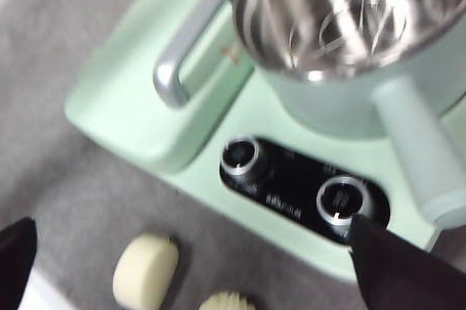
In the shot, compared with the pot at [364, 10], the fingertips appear lower.
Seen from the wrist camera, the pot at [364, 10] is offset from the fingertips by 0.119 m right.
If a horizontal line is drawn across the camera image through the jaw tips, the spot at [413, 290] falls below it.
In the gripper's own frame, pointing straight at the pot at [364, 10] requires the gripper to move up.
